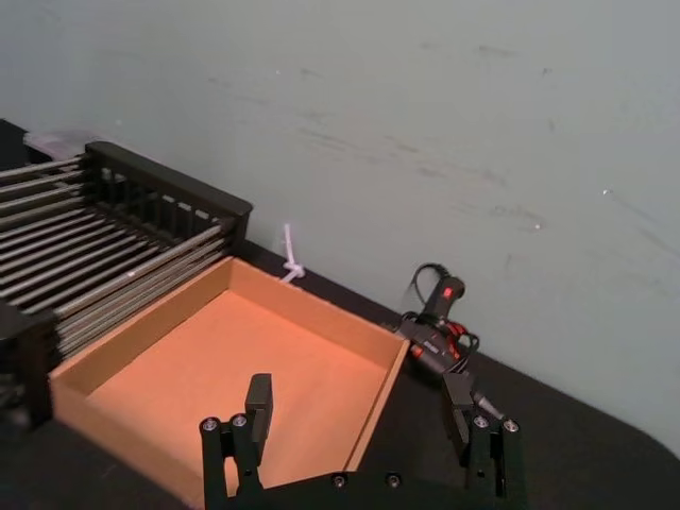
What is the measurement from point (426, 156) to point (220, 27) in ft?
0.91

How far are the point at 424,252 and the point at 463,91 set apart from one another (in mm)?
167

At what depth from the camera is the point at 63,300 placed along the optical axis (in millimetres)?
359

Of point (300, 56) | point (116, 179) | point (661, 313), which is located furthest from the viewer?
point (116, 179)

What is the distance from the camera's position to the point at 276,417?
32.6 cm

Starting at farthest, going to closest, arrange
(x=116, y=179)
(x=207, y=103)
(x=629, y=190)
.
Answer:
(x=207, y=103), (x=116, y=179), (x=629, y=190)

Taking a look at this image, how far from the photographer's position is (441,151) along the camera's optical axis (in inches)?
16.30

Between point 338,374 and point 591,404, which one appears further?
point 591,404

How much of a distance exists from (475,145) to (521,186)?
0.06 metres

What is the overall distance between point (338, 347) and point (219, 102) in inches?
12.84

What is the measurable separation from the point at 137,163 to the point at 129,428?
0.31m

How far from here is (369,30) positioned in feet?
1.31

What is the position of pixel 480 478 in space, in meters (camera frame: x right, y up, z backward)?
(0.047, -0.074, -0.142)

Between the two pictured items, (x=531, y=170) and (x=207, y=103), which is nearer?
(x=531, y=170)

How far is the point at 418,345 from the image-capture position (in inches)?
15.66

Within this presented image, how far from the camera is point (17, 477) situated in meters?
0.25

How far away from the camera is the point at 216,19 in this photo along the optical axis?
466 mm

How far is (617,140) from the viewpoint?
350 mm

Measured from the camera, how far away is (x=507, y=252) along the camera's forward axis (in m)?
0.42

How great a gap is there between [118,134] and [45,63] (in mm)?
162

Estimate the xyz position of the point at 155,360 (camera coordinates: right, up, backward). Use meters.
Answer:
(-0.154, -0.082, -0.343)

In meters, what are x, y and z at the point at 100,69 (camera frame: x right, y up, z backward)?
(-0.332, 0.263, -0.568)

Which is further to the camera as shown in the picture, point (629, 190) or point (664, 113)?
point (629, 190)
